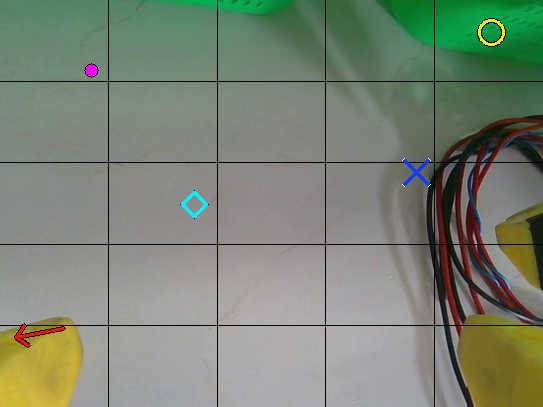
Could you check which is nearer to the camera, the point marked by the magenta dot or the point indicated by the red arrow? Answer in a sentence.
The point indicated by the red arrow is nearer the lens.
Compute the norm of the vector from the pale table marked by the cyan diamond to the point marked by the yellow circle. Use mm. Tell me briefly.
roughly 214 millimetres
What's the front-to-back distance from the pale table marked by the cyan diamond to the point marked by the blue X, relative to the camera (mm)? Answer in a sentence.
The point marked by the blue X is 54 millimetres farther back.
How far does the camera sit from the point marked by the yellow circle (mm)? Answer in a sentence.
It's about 242 millimetres away.
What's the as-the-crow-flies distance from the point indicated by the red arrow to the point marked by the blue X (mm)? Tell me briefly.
Estimated: 230 millimetres.
